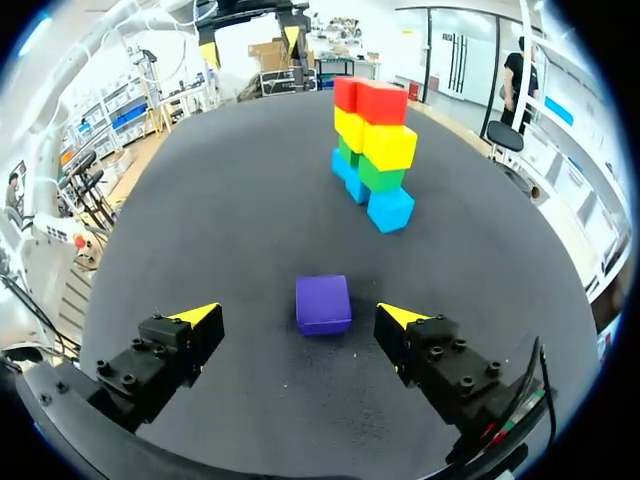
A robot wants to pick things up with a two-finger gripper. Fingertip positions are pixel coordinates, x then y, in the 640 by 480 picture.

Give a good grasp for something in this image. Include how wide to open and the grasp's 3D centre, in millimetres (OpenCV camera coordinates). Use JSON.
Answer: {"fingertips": [[282, 313], [361, 308]], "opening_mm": 52, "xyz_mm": [11, 52, 131]}

